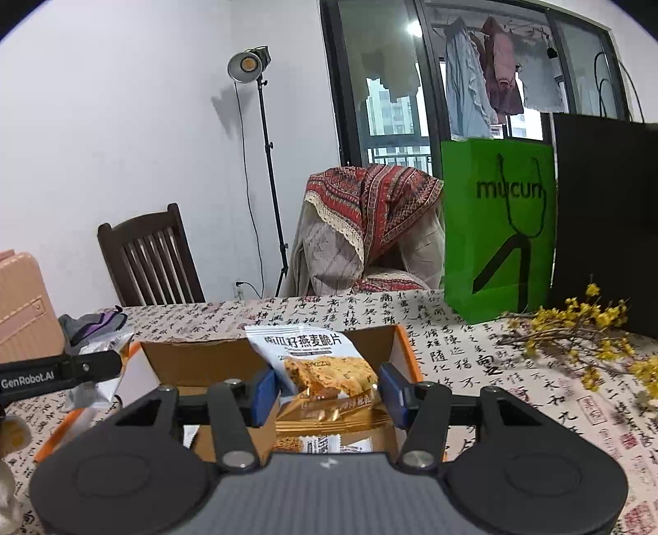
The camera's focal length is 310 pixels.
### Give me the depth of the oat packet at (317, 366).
5.2 inches

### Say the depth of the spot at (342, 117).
63.1 inches

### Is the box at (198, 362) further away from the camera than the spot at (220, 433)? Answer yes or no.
Yes

